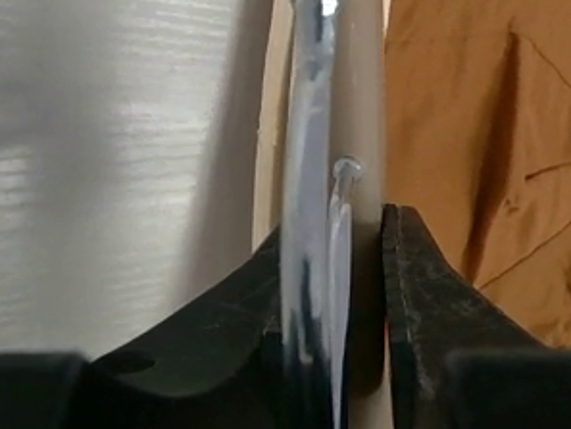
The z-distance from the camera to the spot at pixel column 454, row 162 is 250 mm.
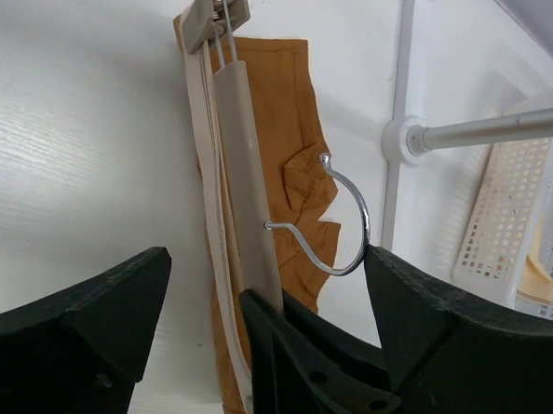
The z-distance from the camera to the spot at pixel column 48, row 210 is 274 mm.
